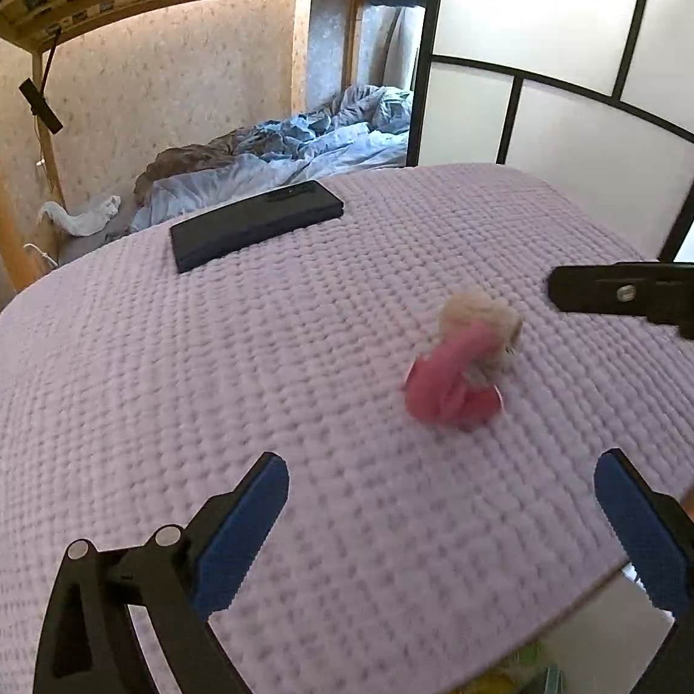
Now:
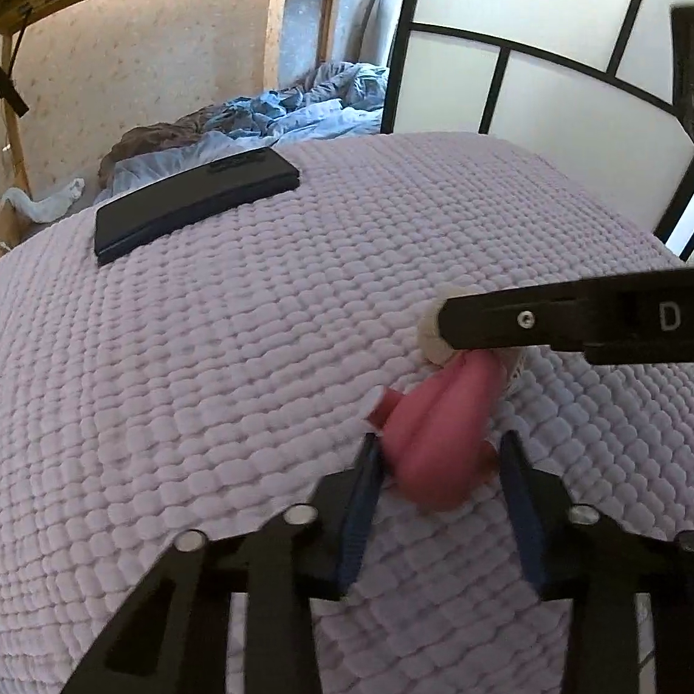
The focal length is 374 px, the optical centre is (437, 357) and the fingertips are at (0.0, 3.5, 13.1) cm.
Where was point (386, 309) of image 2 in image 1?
[416, 309]
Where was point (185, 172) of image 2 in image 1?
[244, 200]
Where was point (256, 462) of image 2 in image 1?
[320, 407]
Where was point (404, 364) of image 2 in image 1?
[428, 347]
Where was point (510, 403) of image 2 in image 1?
[505, 375]
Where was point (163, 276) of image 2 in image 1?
[239, 282]
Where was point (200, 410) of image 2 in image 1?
[279, 374]
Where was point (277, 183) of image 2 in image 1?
[326, 213]
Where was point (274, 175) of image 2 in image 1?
[323, 206]
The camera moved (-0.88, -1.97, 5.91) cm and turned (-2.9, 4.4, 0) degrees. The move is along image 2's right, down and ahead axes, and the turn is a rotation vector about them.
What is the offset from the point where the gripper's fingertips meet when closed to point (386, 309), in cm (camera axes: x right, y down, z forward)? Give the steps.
In image 1: (416, 309)
Lens distortion: small
Without the rotation = (416, 309) rotated by (2.9, -4.4, 0) degrees = (387, 289)
Parallax in y = 289 - 309 = -20 px
Pixels from centre = 289 - 357 = -68 px
Depth = (focal length * move down - pixels from centre * move ahead) / parallax = (374 * (-1.97) - (-68) * 5.91) / (-20) = (-736.78 - (-401.88)) / (-20) = -334.9 / (-20) = 16.7 cm
Right of the camera = (x - centre x) * depth / focal length = (386 - 437) * 16.7 / 374 = -2.3 cm
Down from the camera = (y - centre y) * depth / focal length = (309 - 357) * 16.7 / 374 = -2.1 cm
From the fingertips = (right, down, depth) - fingertips = (-2.3, -2.1, 16.7) - (0.0, 3.5, 13.1) = (-2.3, -5.6, 3.6) cm
Between the fingers? no
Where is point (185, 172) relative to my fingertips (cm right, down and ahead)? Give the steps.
In image 1: (244, 200)
Lens distortion: too large to triangulate
Depth by eye ~ 20.3 cm
Right of the camera ~ -18.5 cm
Down from the camera ~ -13.6 cm
From the fingertips = (right, down, depth) - fingertips = (-18.5, -13.6, 20.3) - (0.0, 3.5, 13.1) = (-18.5, -17.1, 7.2) cm
Between the fingers? no
